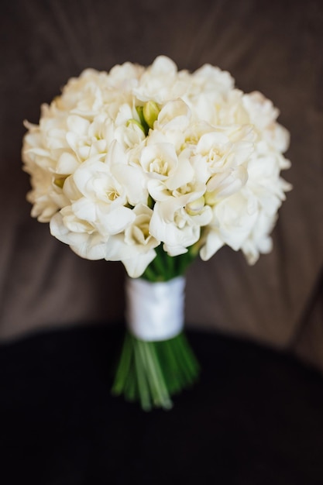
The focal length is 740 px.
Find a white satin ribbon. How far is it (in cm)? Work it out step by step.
Position in the image: (155, 308)
Edges: (151, 341), (158, 282)
Size in the image = sqrt((158 - 151)^2 + (341 - 282)^2) = 59 px
Physical size: about 4.7 cm
Depth = focal length * physical size / size in the image = 740 * 4.7 / 59 = 58.9 cm
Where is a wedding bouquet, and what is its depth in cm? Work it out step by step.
Position in the image: (156, 192)
Edges: (156, 59), (162, 406)
Size in the image = sqrt((162 - 156)^2 + (406 - 59)^2) = 347 px
Physical size: about 23.9 cm
Depth = focal length * physical size / size in the image = 740 * 23.9 / 347 = 51.0 cm
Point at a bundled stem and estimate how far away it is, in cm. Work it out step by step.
Position in the image: (158, 357)
Edges: (147, 410), (173, 256)
Size in the image = sqrt((173 - 147)^2 + (410 - 256)^2) = 156 px
Physical size: about 12.8 cm
Depth = focal length * physical size / size in the image = 740 * 12.8 / 156 = 60.7 cm
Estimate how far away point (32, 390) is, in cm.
63.0
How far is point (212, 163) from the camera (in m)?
0.488
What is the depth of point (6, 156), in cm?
63.4
